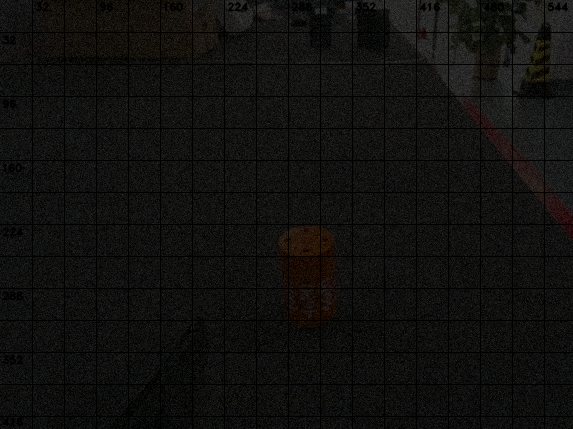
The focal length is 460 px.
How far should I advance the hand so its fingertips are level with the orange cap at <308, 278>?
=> 8.5 in
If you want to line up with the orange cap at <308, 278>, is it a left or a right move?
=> left
